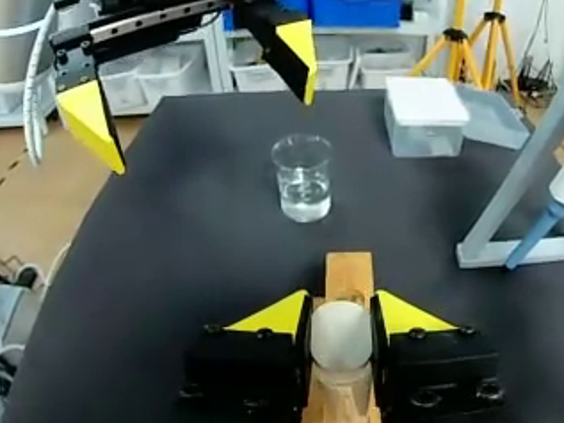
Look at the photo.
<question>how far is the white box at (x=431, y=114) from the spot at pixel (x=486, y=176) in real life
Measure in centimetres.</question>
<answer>11.6 centimetres</answer>
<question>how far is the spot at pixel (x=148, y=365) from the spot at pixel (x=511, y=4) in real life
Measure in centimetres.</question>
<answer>254.4 centimetres</answer>
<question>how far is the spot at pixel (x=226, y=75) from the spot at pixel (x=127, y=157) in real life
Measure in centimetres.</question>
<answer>144.1 centimetres</answer>
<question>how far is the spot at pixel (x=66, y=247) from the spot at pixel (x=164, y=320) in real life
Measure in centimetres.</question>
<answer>141.0 centimetres</answer>
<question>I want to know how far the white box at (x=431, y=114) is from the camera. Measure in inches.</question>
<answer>18.1 inches</answer>
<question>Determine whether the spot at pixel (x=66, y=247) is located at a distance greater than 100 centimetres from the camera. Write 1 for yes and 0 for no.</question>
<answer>1</answer>
